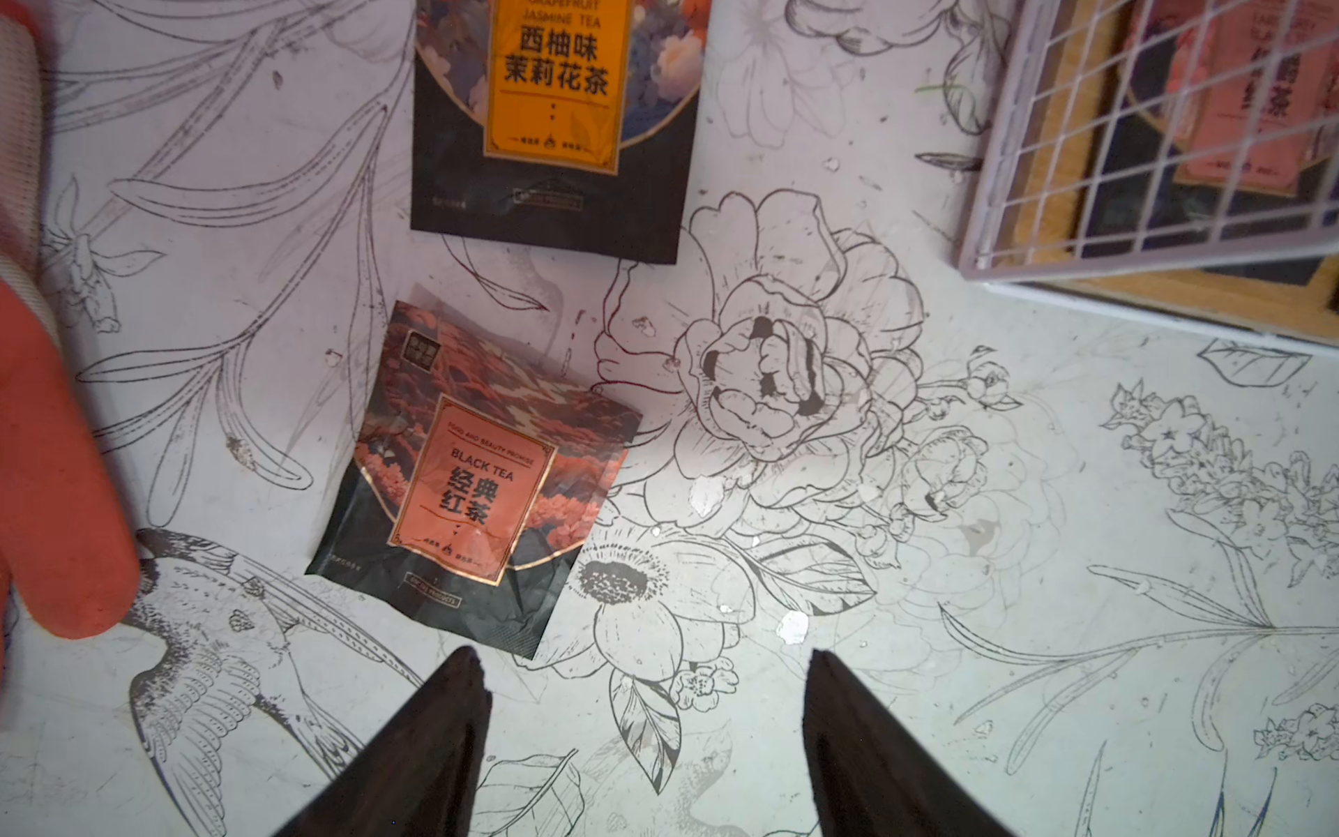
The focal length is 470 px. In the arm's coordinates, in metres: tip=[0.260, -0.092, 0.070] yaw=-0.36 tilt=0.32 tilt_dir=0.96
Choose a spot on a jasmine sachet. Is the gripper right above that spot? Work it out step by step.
Jasmine sachet: at (552, 123)
Going straight down, the gripper lands at: (633, 538)
Error right in the image ≈ -0.022 m
Error up in the image ≈ 0.117 m
Image right, in the arm's axes = (cos(yaw), sin(yaw)) = (cos(-0.36), sin(-0.36)) = (0.936, -0.352)
Image up, in the arm's axes = (-sin(yaw), cos(yaw)) = (0.352, 0.936)
Move = error right × image right + error up × image up = -0.022 × (0.936, -0.352) + 0.117 × (0.352, 0.936) = (0.021, 0.117) m
New position = tip + move = (0.260, -0.092) + (0.021, 0.117) = (0.281, 0.025) m
Distance to move = √(0.021² + 0.117²) = 0.119 m
Lined up (within 0.02 m)? 0.119 ≥ 0.02, so no
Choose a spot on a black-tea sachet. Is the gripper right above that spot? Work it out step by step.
Black-tea sachet: at (472, 493)
Going straight down, the gripper lands at: (633, 538)
Error right in the image ≈ -0.050 m
Error up in the image ≈ 0.019 m
Image right, in the arm's axes = (cos(yaw), sin(yaw)) = (cos(-0.36), sin(-0.36)) = (0.936, -0.352)
Image up, in the arm's axes = (-sin(yaw), cos(yaw)) = (0.352, 0.936)
Move = error right × image right + error up × image up = -0.050 × (0.936, -0.352) + 0.019 × (0.352, 0.936) = (-0.040, 0.035) m
New position = tip + move = (0.260, -0.092) + (-0.040, 0.035) = (0.220, -0.057) m
Distance to move = √((-0.040)² + 0.035²) = 0.053 m
Lined up (within 0.02 m)? 0.053 ≥ 0.02, so no
